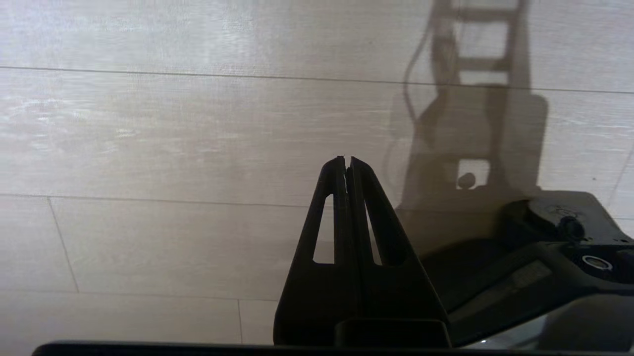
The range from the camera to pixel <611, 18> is 41.2 centimetres.
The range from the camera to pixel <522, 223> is 47.5 centimetres.
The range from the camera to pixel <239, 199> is 51.7 centimetres.
